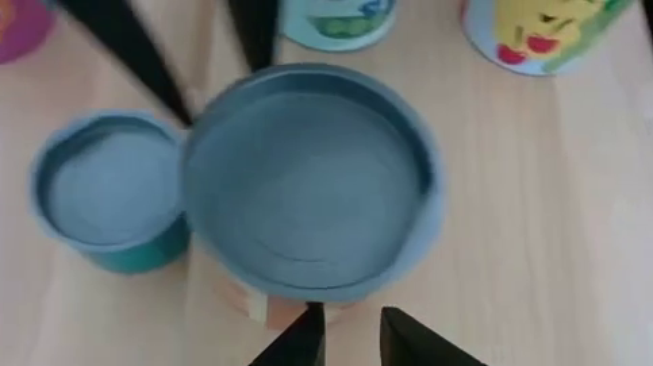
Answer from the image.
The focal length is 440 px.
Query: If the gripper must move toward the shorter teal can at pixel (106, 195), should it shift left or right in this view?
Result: Left
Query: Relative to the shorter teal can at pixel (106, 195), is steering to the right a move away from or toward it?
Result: Away from
